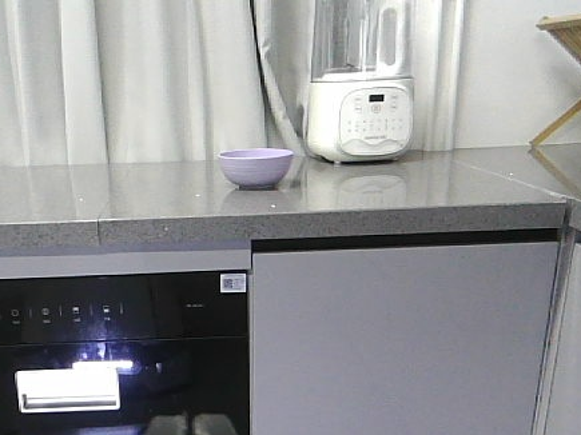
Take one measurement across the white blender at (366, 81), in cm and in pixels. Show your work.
Physical size ≈ 20.1 cm
Opposite edges: (311, 81), (412, 81)
Size in pixels = 412 - 311 = 101 px
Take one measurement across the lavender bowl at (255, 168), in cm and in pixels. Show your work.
Physical size ≈ 11.2 cm
Opposite edges: (222, 168), (287, 168)
Size in pixels = 287 - 222 = 65 px
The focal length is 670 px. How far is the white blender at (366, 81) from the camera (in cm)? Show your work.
Distance = focal length * physical size / size in pixels = 670 * 20.1 / 101 = 133.3 cm
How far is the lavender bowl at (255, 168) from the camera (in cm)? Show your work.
Distance = focal length * physical size / size in pixels = 670 * 11.2 / 65 = 115.4 cm
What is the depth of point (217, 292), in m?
1.039
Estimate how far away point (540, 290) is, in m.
1.031
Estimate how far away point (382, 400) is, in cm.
110.0
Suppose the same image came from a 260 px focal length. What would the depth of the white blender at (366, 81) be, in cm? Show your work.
Distance = focal length * physical size / size in pixels = 260 * 20.1 / 101 = 51.7 cm
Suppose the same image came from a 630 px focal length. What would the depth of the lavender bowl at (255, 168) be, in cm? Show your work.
Distance = focal length * physical size / size in pixels = 630 * 11.2 / 65 = 108.6 cm
